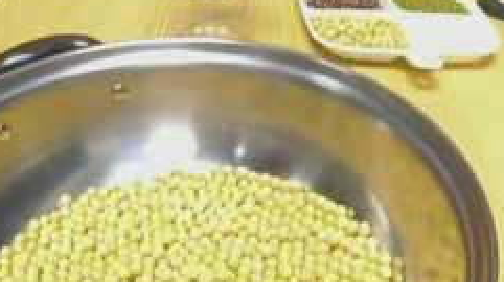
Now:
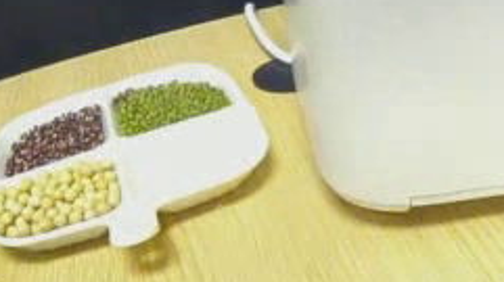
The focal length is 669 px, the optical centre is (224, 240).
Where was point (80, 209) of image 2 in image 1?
[383, 41]
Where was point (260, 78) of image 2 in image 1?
[483, 4]
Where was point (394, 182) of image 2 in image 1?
out of view
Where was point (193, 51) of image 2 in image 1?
out of view
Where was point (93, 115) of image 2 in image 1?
out of view
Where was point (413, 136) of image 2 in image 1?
out of view
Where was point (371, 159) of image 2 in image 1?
out of view
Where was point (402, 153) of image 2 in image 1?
out of view
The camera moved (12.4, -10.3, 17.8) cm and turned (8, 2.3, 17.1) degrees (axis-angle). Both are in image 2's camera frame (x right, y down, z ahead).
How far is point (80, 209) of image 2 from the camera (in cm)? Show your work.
Same point in image 1: (383, 41)
Lens distortion: too large to triangulate
Depth by eye ≈ 30.9 cm
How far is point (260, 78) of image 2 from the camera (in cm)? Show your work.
Same point in image 1: (483, 4)
Lens distortion: too large to triangulate
Depth by eye ≈ 42.4 cm
